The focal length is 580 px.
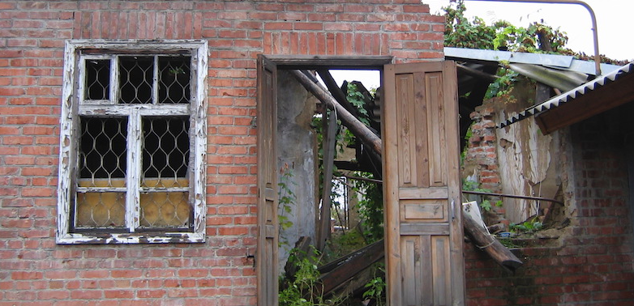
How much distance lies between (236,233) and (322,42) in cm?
169

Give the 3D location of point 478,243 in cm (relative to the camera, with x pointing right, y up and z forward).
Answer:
(134, -75, 483)

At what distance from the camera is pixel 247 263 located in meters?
4.48

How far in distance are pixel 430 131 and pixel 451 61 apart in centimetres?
59

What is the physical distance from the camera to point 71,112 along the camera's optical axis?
4.48m

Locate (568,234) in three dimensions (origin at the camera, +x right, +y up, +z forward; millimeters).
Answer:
(2204, -714, 5131)

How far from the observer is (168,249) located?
4.43 metres

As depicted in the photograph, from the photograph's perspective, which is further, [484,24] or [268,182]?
[484,24]

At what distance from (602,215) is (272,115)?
10.0 ft

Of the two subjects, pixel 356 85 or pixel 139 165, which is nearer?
pixel 139 165

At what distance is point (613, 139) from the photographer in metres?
5.28

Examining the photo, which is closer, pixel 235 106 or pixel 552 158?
pixel 235 106

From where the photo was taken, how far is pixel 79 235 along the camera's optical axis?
436 centimetres

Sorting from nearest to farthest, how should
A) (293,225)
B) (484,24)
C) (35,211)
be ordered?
(35,211) → (293,225) → (484,24)

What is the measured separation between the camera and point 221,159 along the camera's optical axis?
4557 millimetres

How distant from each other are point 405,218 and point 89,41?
2.85 meters

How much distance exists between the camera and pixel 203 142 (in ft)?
14.9

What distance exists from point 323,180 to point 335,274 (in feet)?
5.39

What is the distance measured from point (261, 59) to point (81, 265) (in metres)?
2.07

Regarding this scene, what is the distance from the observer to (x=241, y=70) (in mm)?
4679

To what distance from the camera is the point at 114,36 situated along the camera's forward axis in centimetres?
461

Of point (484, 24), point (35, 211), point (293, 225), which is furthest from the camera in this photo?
point (484, 24)

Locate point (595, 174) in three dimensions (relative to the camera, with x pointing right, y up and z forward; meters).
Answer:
(2.48, -0.19, 5.23)
